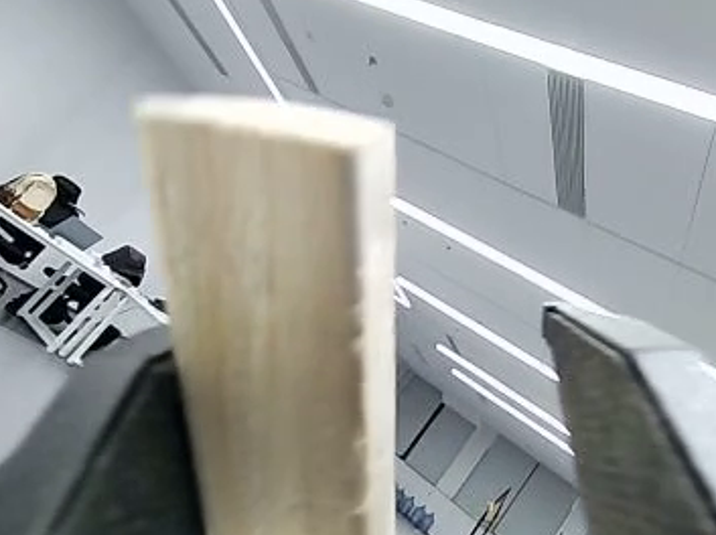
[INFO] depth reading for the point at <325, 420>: 0.07 meters
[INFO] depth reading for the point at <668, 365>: 0.06 meters
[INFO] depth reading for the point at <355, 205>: 0.06 meters
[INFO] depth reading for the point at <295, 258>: 0.07 meters
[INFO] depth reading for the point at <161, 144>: 0.07 meters
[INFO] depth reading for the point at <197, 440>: 0.08 meters
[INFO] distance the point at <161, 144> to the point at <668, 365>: 0.06 meters
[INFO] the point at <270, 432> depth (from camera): 0.07 meters
